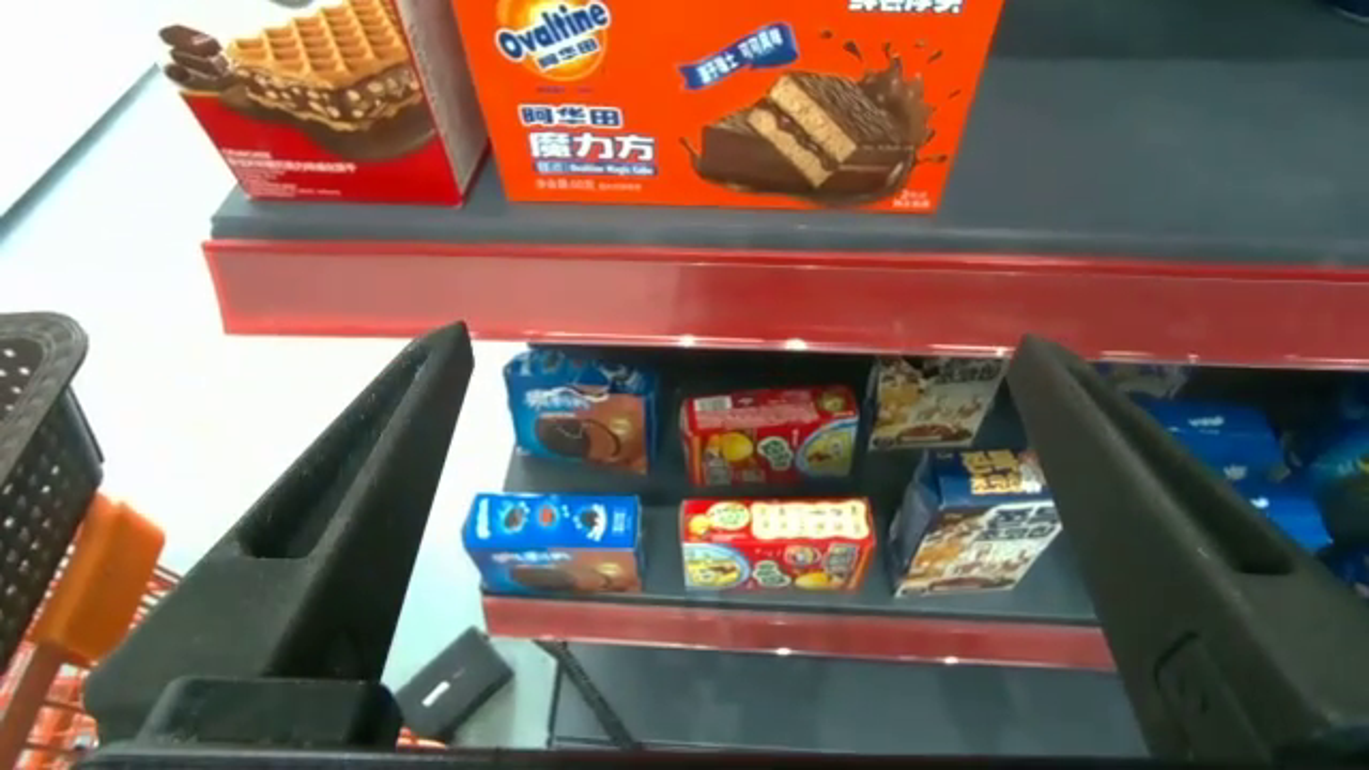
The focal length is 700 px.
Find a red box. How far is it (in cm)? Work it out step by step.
Pixel: (762, 544)
Edges: (683, 544), (873, 544)
Apparent span = 873 - 683 = 190 px
Actual span: about 15.7 cm
Distance from the camera = focal length * actual span / apparent span = 700 * 15.7 / 190 = 57.8 cm
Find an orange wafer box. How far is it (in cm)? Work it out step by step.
Pixel: (706, 103)
Edges: (482, 106), (967, 106)
Apparent span = 967 - 482 = 485 px
Actual span: about 18.8 cm
Distance from the camera = focal length * actual span / apparent span = 700 * 18.8 / 485 = 27.1 cm
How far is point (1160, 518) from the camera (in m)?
0.09
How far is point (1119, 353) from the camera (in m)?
0.31
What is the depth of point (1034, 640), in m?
0.61
